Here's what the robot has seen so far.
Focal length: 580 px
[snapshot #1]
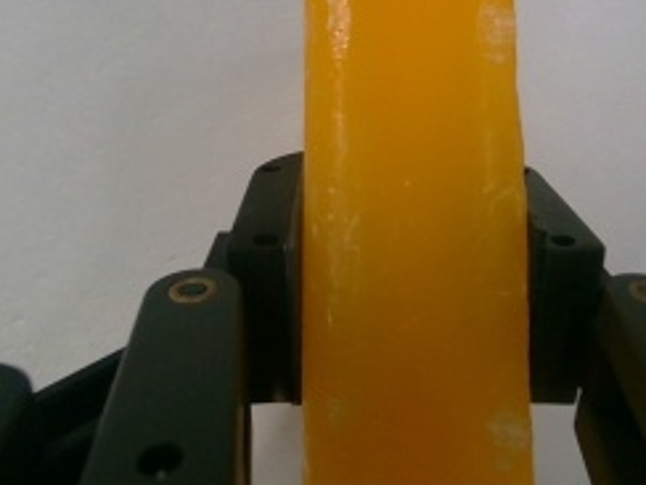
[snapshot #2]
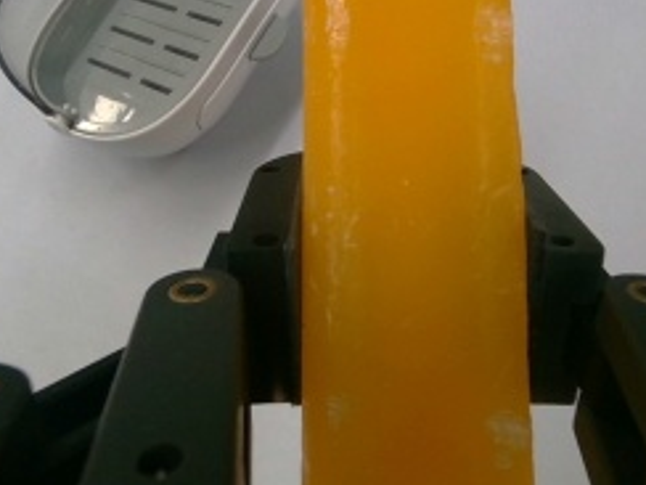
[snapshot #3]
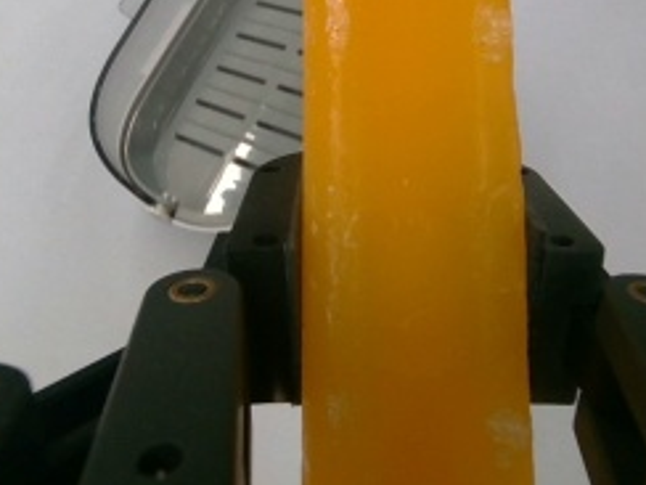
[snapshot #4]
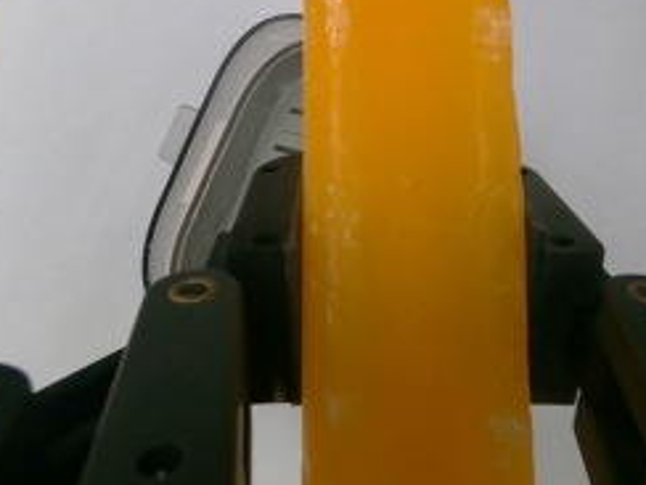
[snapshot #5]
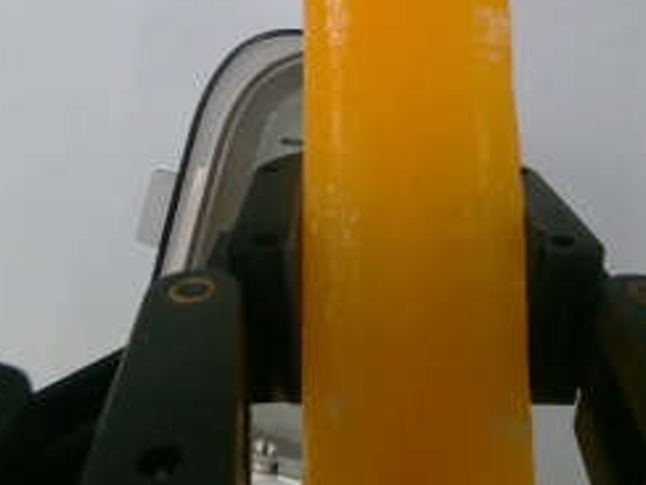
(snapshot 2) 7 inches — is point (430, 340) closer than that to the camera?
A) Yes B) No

A)

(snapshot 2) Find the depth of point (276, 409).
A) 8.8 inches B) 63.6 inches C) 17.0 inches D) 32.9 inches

A)

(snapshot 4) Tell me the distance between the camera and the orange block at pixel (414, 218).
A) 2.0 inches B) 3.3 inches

B)

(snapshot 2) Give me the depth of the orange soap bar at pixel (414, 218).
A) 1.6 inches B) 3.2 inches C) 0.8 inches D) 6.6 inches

B)

